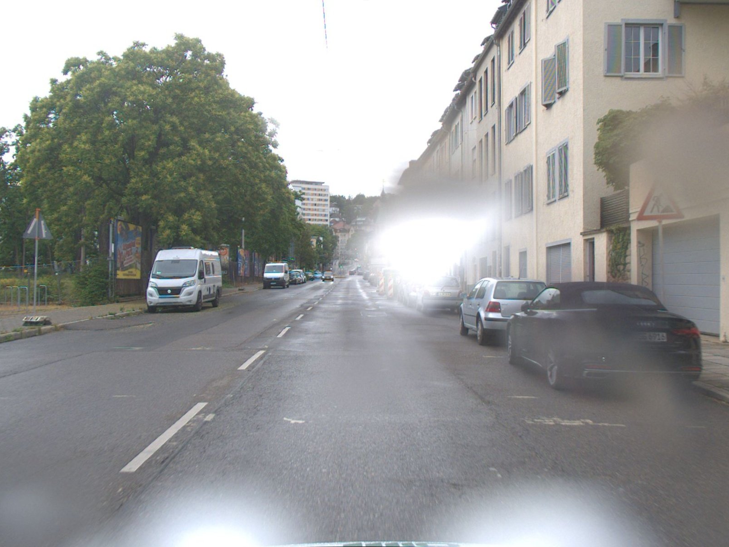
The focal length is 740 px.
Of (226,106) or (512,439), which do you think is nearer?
(512,439)

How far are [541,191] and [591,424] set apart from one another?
22.7m

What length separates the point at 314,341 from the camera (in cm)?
1624

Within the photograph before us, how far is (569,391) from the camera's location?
9.64m

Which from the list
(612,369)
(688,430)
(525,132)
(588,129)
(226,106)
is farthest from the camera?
(226,106)

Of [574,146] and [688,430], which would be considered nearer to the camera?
[688,430]

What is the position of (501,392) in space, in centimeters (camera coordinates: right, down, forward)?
(175, 144, 938)

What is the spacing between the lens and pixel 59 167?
38370 mm

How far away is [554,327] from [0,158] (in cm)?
7282

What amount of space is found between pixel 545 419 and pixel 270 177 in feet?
108

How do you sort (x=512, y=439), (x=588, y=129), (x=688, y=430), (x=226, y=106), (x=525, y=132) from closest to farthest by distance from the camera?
1. (x=512, y=439)
2. (x=688, y=430)
3. (x=588, y=129)
4. (x=525, y=132)
5. (x=226, y=106)

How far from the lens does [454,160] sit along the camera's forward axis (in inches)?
2179

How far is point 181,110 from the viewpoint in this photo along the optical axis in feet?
127

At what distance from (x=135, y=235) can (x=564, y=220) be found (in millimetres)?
20742

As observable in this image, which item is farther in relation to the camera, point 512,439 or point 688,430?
point 688,430

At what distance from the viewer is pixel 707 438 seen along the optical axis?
6997mm

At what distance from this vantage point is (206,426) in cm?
733

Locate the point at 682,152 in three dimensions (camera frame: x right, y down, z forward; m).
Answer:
(7.26, -2.62, 16.77)

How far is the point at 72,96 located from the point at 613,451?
32.4 m

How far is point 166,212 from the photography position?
33.9 metres

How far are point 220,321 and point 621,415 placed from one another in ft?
52.4

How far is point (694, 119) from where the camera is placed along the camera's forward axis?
16.7 meters

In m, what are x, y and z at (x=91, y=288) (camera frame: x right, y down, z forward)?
(-12.29, 0.63, 33.07)
